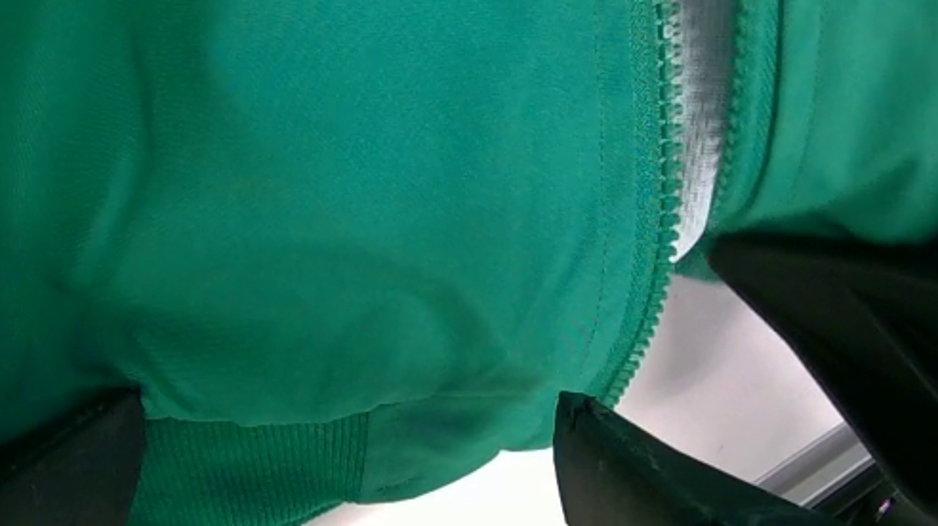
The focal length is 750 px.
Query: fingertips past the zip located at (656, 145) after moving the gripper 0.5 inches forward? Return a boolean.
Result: False
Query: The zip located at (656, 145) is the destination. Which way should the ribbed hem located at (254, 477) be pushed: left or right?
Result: Right
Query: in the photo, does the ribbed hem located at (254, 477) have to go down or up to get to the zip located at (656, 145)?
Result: Up
